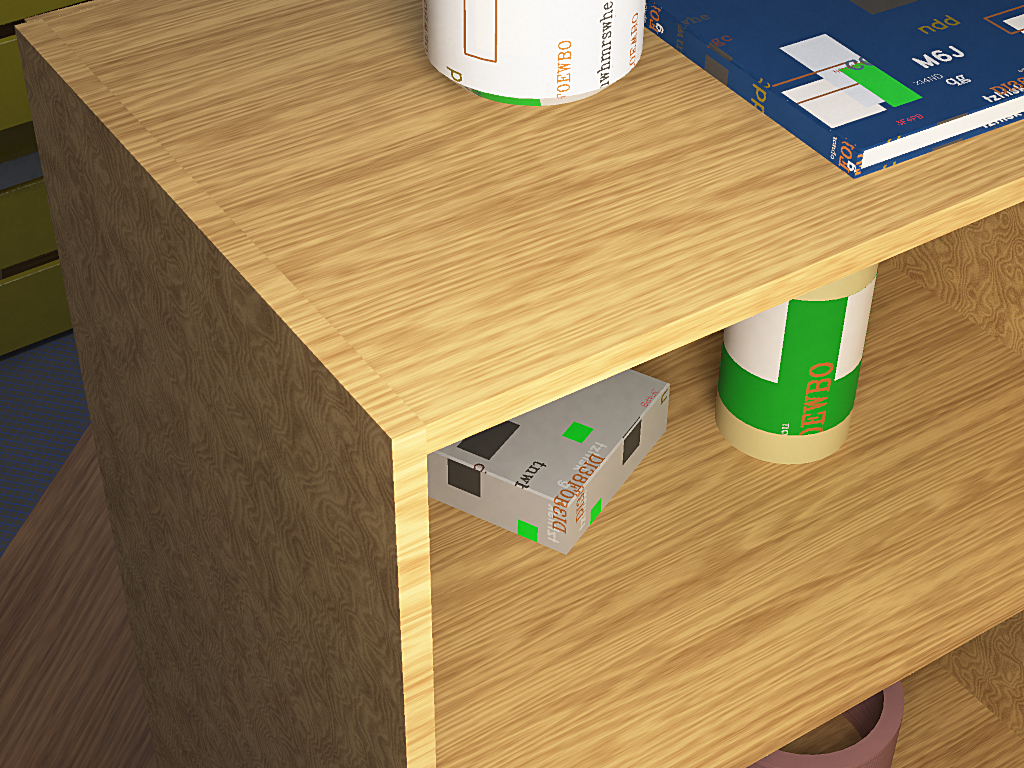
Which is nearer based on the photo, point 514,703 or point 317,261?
point 317,261

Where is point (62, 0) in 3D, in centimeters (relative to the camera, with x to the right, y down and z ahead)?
(-54.9, -46.8, 211.1)

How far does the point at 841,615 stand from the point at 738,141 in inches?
8.07

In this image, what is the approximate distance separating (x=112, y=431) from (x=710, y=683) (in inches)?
8.94

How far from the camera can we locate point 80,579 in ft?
3.874

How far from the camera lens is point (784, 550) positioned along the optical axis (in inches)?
25.18

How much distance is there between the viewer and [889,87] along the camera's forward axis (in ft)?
1.614

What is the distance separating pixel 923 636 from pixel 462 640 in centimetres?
16.2

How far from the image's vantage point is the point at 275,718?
561 millimetres

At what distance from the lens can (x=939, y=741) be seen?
0.820 meters

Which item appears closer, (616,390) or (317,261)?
(317,261)

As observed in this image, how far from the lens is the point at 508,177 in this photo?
47.1 centimetres

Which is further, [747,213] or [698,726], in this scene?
[698,726]

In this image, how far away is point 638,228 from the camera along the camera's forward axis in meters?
0.453

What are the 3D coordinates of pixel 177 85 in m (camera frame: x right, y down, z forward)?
(-0.098, -0.088, 0.508)

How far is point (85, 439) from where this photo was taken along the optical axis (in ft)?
4.238

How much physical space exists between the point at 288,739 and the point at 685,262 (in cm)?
21.9
